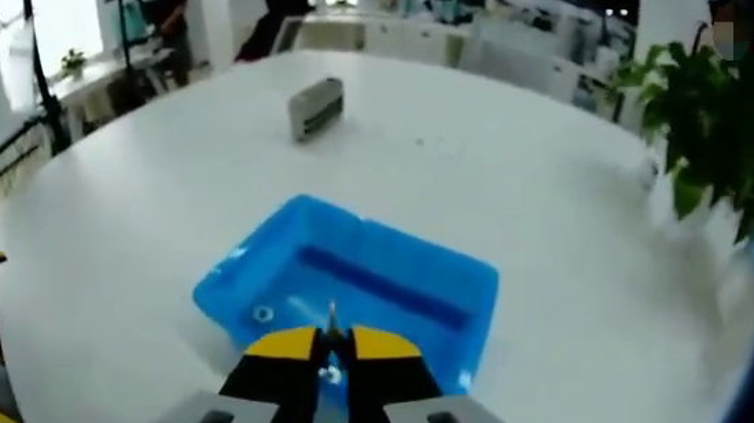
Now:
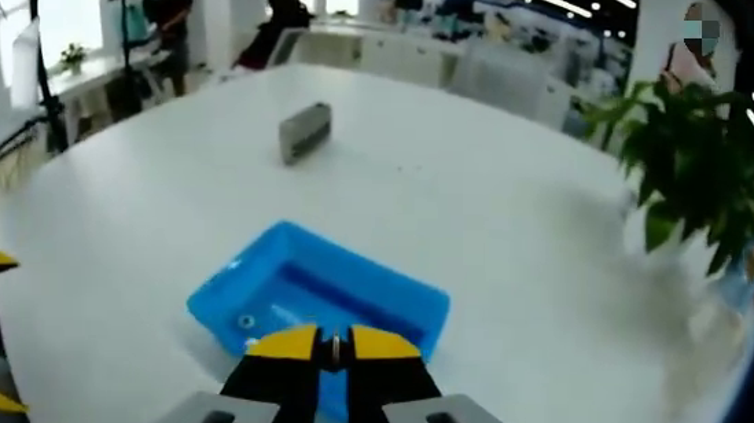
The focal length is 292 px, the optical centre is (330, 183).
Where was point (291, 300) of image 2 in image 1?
[314, 287]
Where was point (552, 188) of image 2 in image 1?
[575, 160]
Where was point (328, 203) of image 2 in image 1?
[347, 181]
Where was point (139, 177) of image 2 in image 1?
[141, 167]
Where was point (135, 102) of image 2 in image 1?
[139, 102]
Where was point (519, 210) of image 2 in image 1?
[547, 182]
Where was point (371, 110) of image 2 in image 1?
[382, 88]
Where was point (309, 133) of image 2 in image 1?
[321, 109]
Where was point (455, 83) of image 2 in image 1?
[462, 63]
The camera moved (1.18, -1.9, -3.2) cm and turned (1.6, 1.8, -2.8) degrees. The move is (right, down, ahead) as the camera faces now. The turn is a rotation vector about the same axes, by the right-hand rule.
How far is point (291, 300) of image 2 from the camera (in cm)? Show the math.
Same point in image 1: (314, 287)
Lens distortion: too large to triangulate
Depth by eye: about 25.3 cm
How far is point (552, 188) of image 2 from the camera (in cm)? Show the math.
Same point in image 1: (575, 160)
Lens distortion: too large to triangulate
Depth by eye: about 43.1 cm
